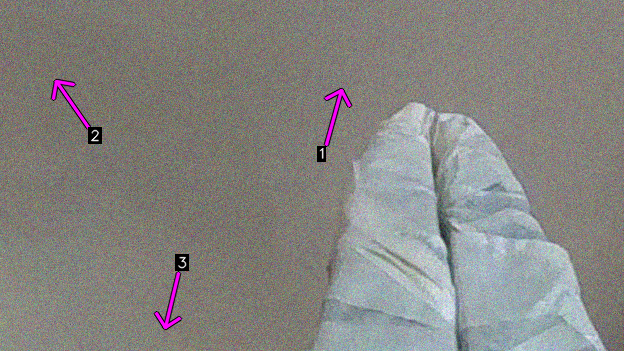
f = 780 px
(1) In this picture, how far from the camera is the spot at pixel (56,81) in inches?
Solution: 10.2 inches.
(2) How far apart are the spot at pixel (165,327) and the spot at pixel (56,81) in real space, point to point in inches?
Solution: 5.1 inches.
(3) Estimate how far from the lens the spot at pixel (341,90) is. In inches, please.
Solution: 12.6 inches.
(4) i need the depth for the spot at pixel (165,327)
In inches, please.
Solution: 13.6 inches.
